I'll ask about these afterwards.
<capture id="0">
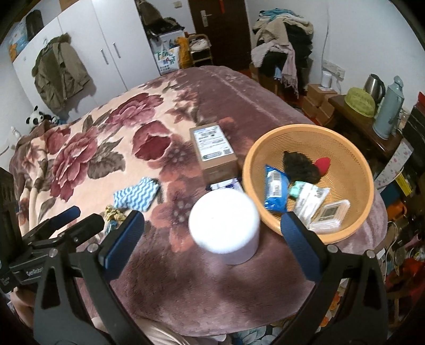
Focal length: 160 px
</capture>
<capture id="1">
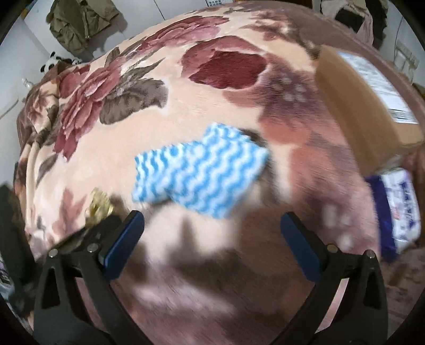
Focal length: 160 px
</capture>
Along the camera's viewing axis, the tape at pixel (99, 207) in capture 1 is 6 inches out.
